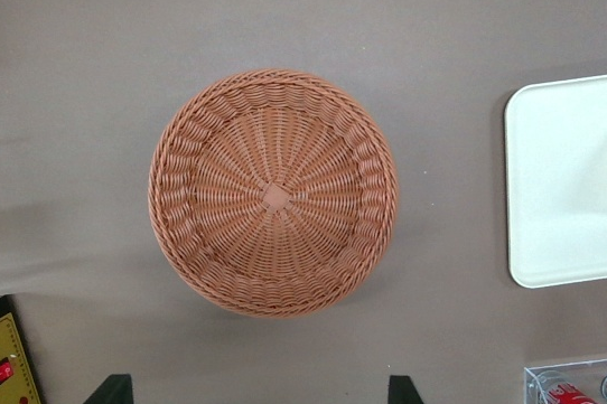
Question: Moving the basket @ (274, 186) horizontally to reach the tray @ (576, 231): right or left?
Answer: Right

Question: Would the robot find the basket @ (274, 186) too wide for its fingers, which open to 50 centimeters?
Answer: No

